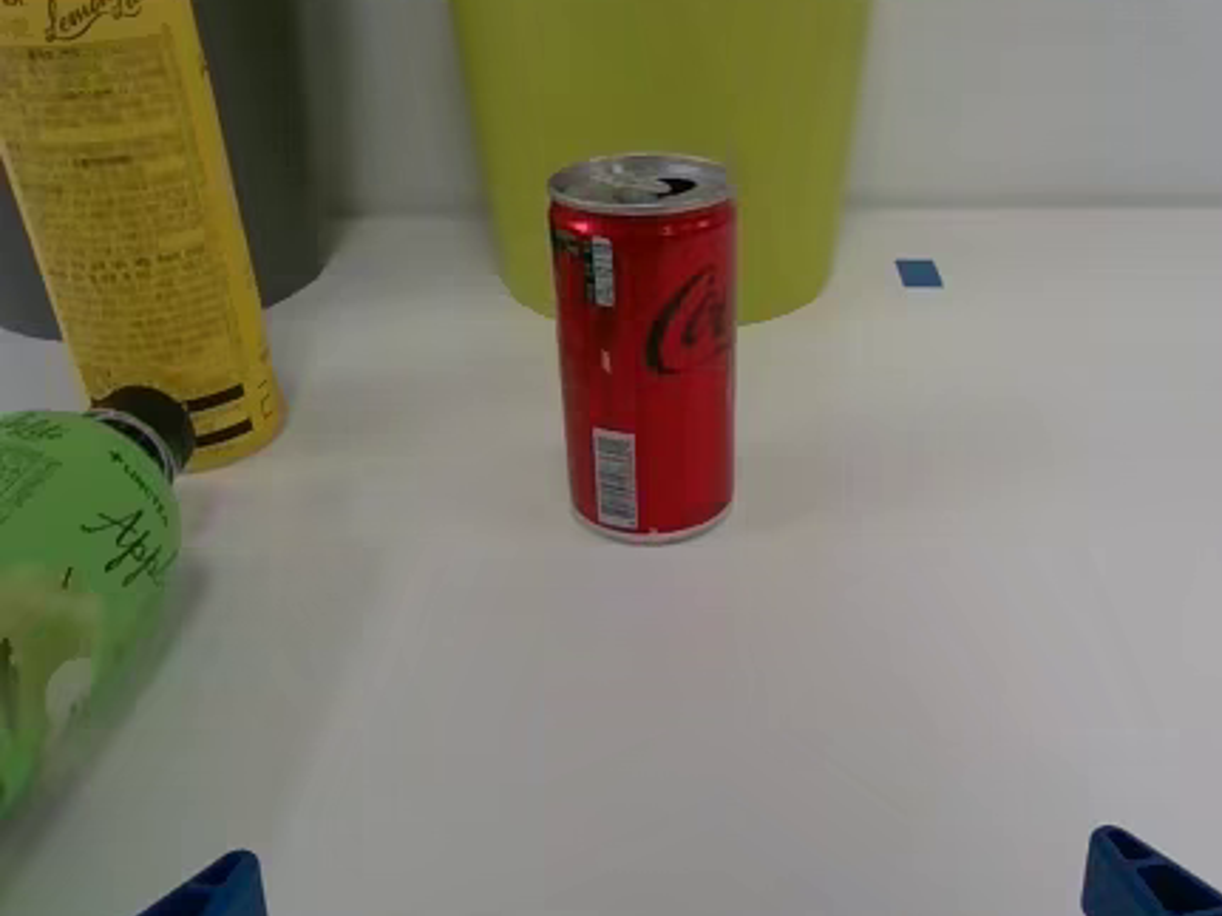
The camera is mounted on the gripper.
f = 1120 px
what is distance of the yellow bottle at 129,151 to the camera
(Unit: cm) 32.6 centimetres
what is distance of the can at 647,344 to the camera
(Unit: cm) 30.1 centimetres
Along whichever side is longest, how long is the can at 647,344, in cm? 11.1 centimetres
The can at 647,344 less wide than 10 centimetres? Yep
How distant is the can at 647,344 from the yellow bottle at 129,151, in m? 0.168 metres
